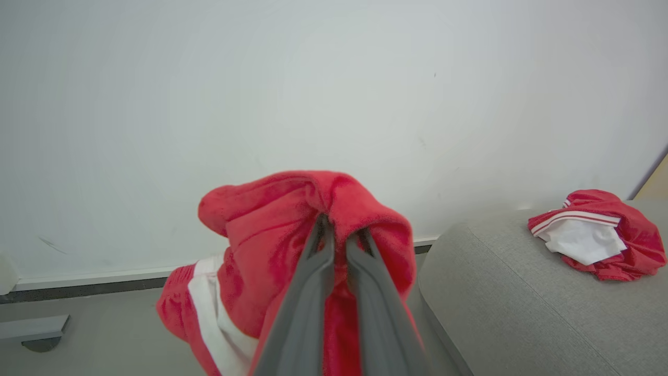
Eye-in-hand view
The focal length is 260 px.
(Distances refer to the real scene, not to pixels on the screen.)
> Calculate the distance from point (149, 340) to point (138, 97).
536 mm
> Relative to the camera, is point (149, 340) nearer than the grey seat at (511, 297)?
no
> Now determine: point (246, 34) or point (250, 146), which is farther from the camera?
point (250, 146)
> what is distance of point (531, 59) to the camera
651 mm
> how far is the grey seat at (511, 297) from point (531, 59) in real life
620 mm
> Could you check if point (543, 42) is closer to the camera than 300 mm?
no
